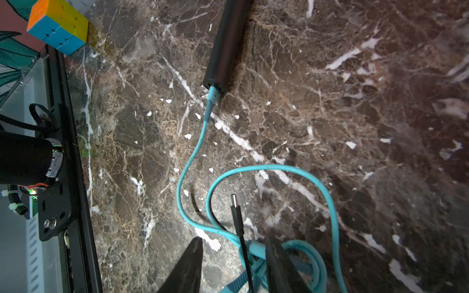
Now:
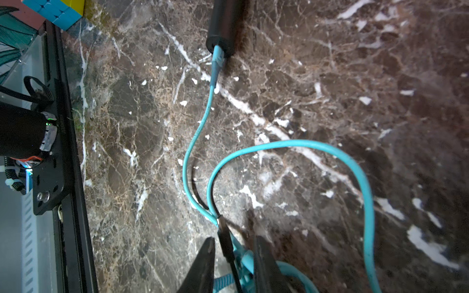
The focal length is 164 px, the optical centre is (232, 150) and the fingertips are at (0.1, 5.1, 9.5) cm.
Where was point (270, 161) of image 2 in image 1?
[269, 196]
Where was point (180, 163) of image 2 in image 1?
[186, 193]
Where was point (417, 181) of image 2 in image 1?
[395, 219]
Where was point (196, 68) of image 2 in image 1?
[199, 103]
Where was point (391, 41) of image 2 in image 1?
[371, 94]
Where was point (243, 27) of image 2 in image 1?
[242, 69]
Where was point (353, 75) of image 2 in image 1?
[340, 121]
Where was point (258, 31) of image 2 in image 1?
[255, 74]
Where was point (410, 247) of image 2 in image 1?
[391, 278]
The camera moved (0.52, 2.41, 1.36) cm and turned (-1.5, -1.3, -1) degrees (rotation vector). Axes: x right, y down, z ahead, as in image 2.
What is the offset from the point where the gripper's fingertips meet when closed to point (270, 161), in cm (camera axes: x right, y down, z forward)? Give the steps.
Same point in image 1: (269, 196)
Lens distortion: small, but non-square pixels can throw off triangulation
Depth: about 11.9 cm
Right of the camera = (x - centre x) * depth / focal length = (270 - 232) * 11.9 / 164 = 2.8 cm
Down from the camera = (y - centre y) * depth / focal length = (161 - 150) * 11.9 / 164 = 0.8 cm
Offset = (right, down, depth) - fingertips = (2.8, 0.8, 11.9) - (0.1, 5.1, 9.5) = (2.7, -4.3, 2.4) cm
Would the fingertips close on that exact spot? no
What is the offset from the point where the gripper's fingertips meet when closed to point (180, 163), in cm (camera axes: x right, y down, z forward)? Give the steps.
Same point in image 1: (186, 193)
Lens distortion: small, but non-square pixels can throw off triangulation
Depth: about 15.0 cm
Right of the camera = (x - centre x) * depth / focal length = (180 - 232) * 15.0 / 164 = -4.8 cm
Down from the camera = (y - centre y) * depth / focal length = (163 - 150) * 15.0 / 164 = 1.2 cm
Offset = (right, down, depth) - fingertips = (-4.8, 1.2, 15.0) - (0.1, 5.1, 9.5) = (-4.9, -3.9, 5.5) cm
Would the fingertips close on that exact spot? no
